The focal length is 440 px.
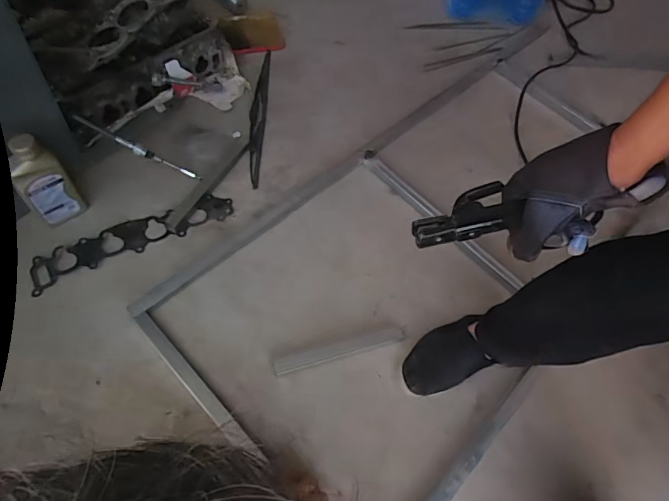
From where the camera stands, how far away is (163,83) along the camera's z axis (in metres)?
0.97

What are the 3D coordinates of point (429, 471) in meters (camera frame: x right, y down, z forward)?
(0.157, 0.364, 0.720)

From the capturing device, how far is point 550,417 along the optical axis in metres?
0.81

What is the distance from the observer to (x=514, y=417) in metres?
0.78

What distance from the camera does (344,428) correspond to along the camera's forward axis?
2.409 ft

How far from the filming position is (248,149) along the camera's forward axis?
3.301ft

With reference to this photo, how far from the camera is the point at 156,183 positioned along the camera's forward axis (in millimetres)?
904

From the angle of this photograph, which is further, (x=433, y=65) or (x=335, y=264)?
(x=433, y=65)

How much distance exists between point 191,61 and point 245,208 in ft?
1.31

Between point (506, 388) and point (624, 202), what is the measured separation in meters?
0.48

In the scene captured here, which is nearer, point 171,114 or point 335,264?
point 335,264

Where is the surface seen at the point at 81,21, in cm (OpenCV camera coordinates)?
(-55.1, -50.0, 95.4)

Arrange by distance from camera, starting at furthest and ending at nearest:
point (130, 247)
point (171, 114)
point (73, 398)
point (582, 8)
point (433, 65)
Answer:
1. point (582, 8)
2. point (433, 65)
3. point (171, 114)
4. point (130, 247)
5. point (73, 398)

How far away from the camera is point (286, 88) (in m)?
1.13

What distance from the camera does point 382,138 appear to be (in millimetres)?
1045

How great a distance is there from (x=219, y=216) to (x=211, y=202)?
0.126 ft

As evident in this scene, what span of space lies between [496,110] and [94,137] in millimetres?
968

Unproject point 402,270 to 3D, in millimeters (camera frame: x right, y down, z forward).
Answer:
(140, 41, 907)

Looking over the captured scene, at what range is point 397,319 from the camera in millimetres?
854

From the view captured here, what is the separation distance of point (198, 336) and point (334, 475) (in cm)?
32.9

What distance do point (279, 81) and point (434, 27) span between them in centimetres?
55.3

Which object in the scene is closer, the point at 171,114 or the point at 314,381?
the point at 314,381

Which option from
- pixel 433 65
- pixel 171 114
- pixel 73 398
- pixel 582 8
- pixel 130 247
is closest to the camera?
pixel 73 398
